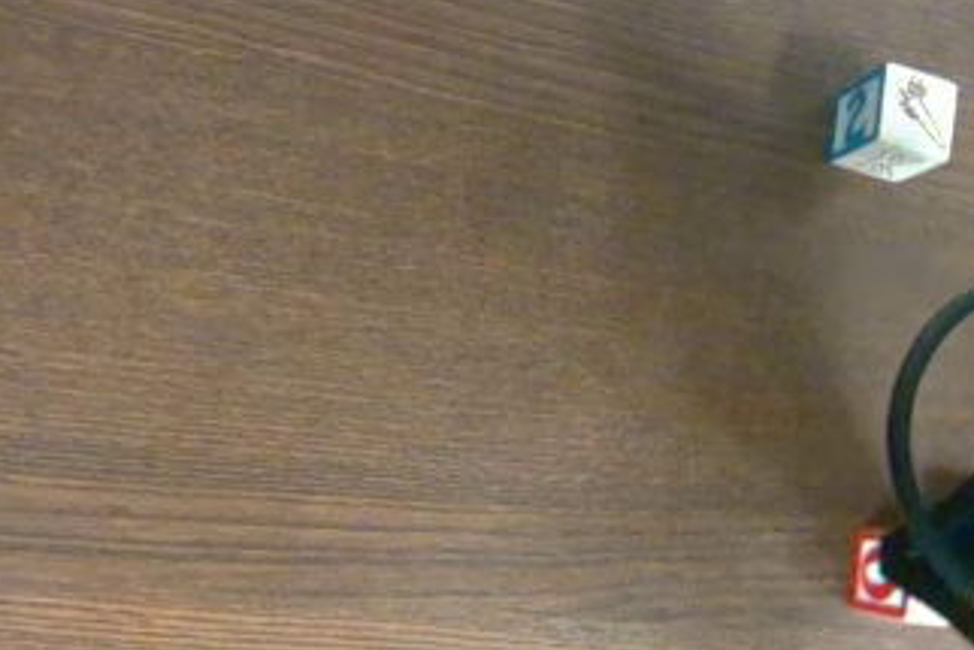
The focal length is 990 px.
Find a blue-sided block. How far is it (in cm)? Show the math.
Location: (893, 122)
Edges: (834, 115), (954, 132)
Apparent size = sqrt((954 - 834)^2 + (132 - 115)^2) = 121 px
True size: about 4.2 cm
Distance from the camera = focal length * true size / apparent size = 990 * 4.2 / 121 = 34.4 cm
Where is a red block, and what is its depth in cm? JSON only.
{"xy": [878, 575], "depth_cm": 35.4}
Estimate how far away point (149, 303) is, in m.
0.305
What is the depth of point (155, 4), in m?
0.313
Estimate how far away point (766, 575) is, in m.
0.354
